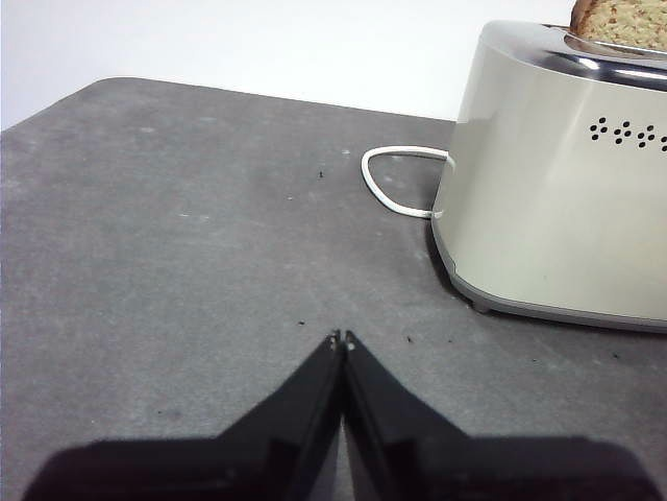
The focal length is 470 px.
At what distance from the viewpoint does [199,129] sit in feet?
1.897

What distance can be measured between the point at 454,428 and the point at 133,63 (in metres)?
0.768

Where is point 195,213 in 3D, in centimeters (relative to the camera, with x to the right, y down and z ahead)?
(-12.7, -3.3, 41.1)

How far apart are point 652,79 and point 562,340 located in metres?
0.173

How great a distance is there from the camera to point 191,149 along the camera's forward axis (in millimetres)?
526

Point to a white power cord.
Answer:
[375,191]

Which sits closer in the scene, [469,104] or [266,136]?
[469,104]

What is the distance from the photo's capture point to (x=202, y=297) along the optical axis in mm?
320

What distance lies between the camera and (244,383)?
0.264 m

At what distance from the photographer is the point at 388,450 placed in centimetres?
7.1

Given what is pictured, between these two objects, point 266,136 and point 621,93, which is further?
point 266,136

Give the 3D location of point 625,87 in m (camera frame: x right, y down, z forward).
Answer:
(0.144, -0.083, 0.241)

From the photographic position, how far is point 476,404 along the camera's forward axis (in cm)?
27.2

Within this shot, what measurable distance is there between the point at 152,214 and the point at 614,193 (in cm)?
34.1

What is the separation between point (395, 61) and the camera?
721 millimetres

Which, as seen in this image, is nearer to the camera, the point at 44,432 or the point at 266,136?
the point at 44,432

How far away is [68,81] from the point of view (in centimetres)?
71.4

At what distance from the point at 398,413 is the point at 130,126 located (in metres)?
0.565

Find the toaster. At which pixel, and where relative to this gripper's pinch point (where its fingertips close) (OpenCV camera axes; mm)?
(563, 177), offset (126, -68, 138)
